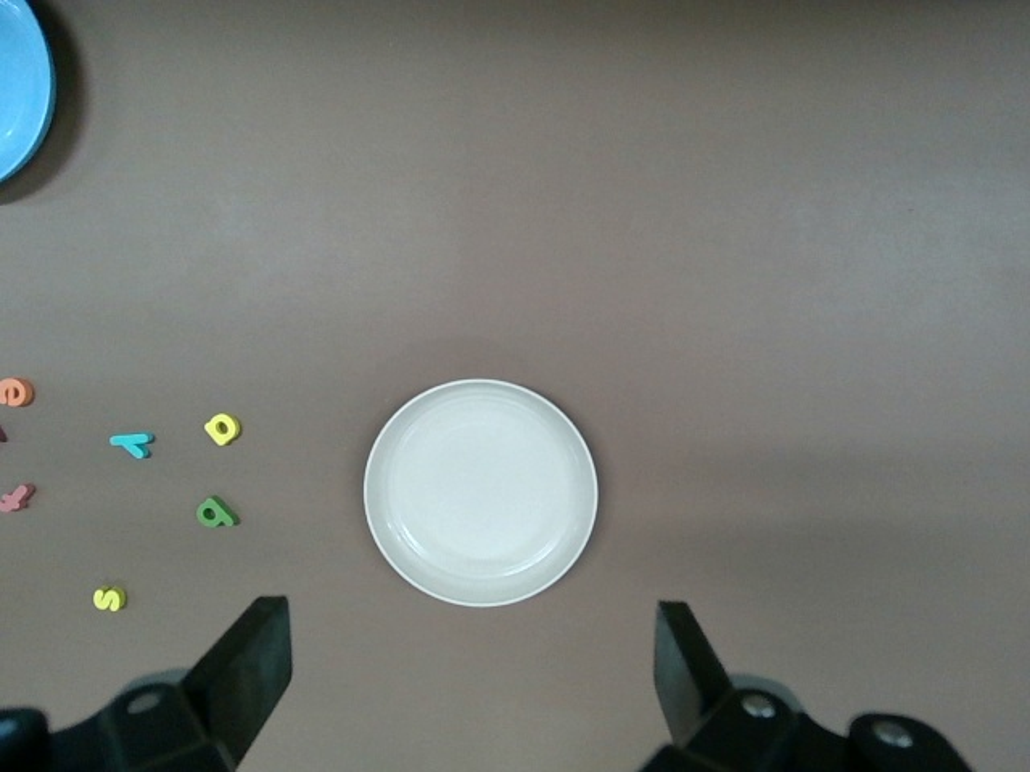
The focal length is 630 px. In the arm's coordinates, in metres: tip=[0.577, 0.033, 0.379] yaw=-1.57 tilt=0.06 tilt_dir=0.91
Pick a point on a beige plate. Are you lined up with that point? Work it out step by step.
Beige plate: pixel (480, 492)
Spot straight below the gripper: (522, 422)
Gap right in the picture ≈ -0.038 m
Gap up in the picture ≈ -0.062 m
Picture right, in the arm's axes = (cos(yaw), sin(yaw)) = (cos(-1.57), sin(-1.57)) = (0.001, -1.000)
Picture up, in the arm's axes = (-sin(yaw), cos(yaw)) = (1.000, 0.001)
Move = gap right * picture right + gap up * picture up = -0.038 * (0.001, -1.000) + (-0.062) * (1.000, 0.001) = (-0.062, 0.038) m
Goal = tip + move = (0.577, 0.033) + (-0.062, 0.038) = (0.515, 0.071) m
Distance to move = sqrt((-0.062)^2 + 0.038^2) = 0.073 m
Lined up (within 0.02 m)? 0.073 >= 0.02, so no
